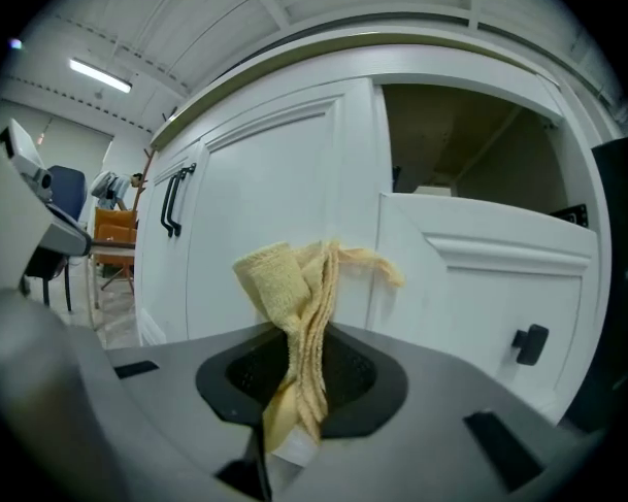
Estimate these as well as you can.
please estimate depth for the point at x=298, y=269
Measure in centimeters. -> 9.5 centimeters.
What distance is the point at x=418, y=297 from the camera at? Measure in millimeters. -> 91 millimeters.
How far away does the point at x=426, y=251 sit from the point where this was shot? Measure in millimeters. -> 90 millimeters.
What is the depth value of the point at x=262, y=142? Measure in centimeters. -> 14.9 centimeters.
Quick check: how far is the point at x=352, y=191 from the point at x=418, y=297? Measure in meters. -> 0.088 meters.
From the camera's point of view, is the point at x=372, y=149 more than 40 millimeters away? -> Yes.
